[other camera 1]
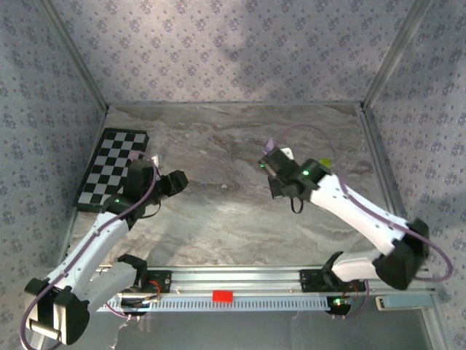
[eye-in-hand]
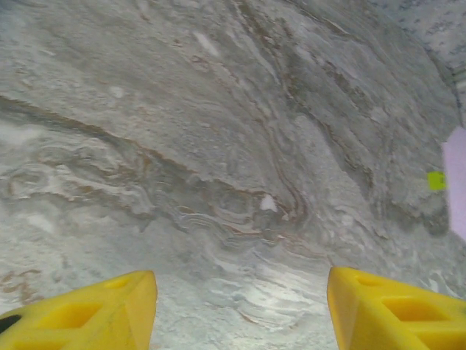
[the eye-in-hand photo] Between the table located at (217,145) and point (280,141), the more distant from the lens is point (280,141).
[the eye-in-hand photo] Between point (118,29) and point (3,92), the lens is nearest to point (3,92).
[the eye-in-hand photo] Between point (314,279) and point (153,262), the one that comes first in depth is point (153,262).
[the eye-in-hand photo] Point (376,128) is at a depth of 459 millimetres.
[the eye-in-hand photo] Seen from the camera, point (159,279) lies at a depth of 231 millimetres.
